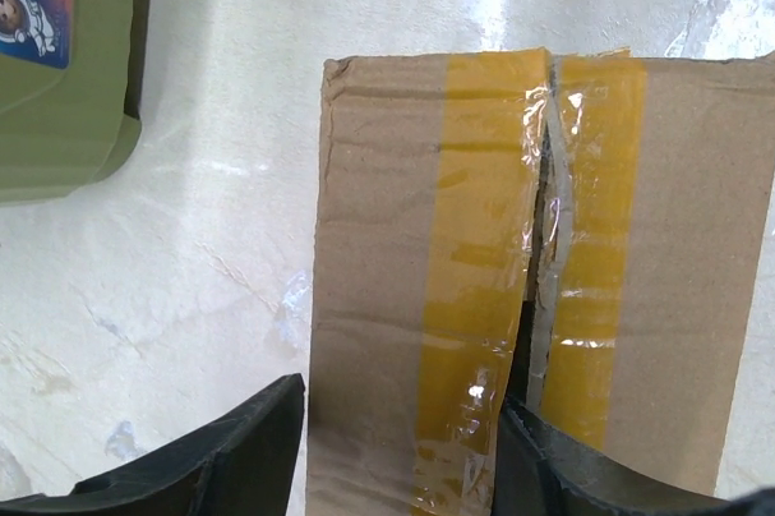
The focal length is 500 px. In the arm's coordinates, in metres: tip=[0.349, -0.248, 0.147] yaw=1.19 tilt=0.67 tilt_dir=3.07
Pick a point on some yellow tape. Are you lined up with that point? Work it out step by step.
Yellow tape: pixel (494, 91)
Spot straight below the gripper: (389, 388)
Gap right in the picture: about 0.028 m
Gap up in the picture: about 0.081 m
Picture right, in the arm's axes = (cos(yaw), sin(yaw)) = (cos(1.19), sin(1.19)) = (0.372, 0.928)
Picture up, in the arm's axes = (-sin(yaw), cos(yaw)) = (-0.928, 0.372)
Move = gap right * picture right + gap up * picture up = 0.028 * (0.372, 0.928) + 0.081 * (-0.928, 0.372) = (-0.065, 0.056) m
Target = tip + move = (0.349, -0.248) + (-0.065, 0.056) = (0.284, -0.192) m
Length of the move = sqrt((-0.065)^2 + 0.056^2) = 0.086 m
Lined up (within 0.02 m)? 0.086 >= 0.02, so no
